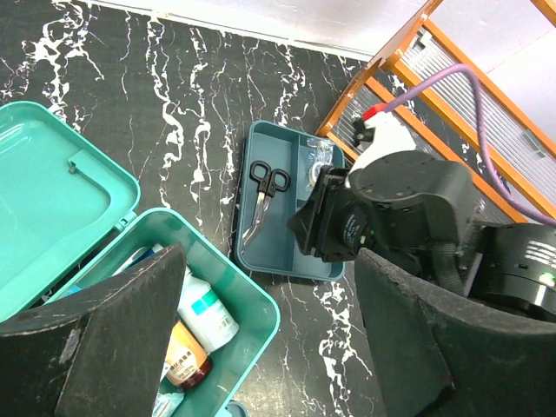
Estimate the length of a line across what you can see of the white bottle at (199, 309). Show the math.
Physical size ≈ 4.2 cm
Edge pixels: (184, 321), (217, 297)
Size in pixels = √((217 − 184)² + (321 − 297)²) = 41 px
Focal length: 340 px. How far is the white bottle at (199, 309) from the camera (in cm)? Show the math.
Distance from the camera = focal length × physical size ÷ size in pixels = 340 × 4.2 ÷ 41 = 34.8 cm
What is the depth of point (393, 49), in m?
0.44
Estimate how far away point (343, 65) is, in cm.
63.4
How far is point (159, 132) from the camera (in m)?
0.45
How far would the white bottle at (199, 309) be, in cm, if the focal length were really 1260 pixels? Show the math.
Distance from the camera = focal length × physical size ÷ size in pixels = 1260 × 4.2 ÷ 41 = 129.1 cm
